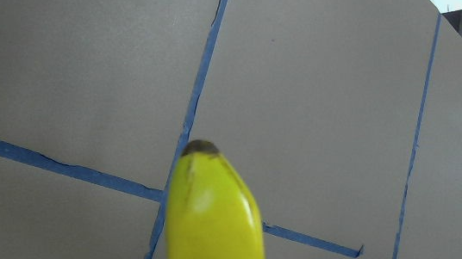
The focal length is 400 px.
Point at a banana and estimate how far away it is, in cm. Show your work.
Position in the image: (214, 231)
Opposite edges: (166, 238), (261, 232)
Apparent span = √((261 - 166)² + (238 - 232)²) = 95 px
True span ≈ 3.0 cm
Distance from the camera = focal length · true span / apparent span = 400 · 3.0 / 95 = 12.6 cm
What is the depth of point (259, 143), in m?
0.408
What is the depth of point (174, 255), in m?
0.124
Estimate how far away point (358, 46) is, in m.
0.504
